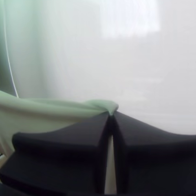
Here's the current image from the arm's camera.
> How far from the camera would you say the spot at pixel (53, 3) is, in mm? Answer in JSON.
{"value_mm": 577}
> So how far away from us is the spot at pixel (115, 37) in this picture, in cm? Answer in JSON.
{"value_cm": 52.8}
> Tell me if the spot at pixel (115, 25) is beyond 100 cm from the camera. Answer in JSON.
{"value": false}
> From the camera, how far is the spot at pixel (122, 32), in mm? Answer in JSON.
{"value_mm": 506}
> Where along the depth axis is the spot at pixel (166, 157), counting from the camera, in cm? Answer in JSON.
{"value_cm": 3.9}
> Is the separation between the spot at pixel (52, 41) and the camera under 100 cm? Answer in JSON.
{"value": true}
